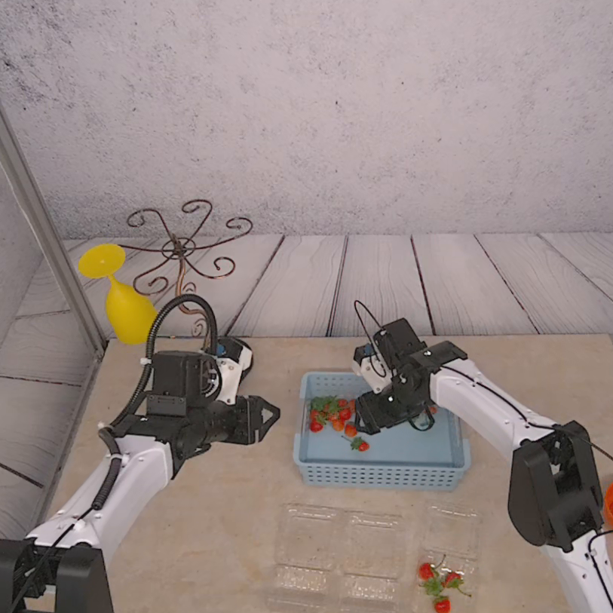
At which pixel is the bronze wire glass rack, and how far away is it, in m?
(182, 249), 0.939 m
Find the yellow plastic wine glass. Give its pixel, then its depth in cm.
(125, 308), 95.4 cm
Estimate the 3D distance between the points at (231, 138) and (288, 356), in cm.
45.4
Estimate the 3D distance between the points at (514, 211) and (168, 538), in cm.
84.0
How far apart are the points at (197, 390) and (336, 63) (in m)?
0.535
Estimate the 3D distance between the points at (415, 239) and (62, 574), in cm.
85.4
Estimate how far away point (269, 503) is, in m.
0.986
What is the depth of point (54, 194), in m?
1.008
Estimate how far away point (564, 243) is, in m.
1.090
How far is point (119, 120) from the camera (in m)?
0.918
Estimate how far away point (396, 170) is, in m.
0.987
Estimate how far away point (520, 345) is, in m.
1.236
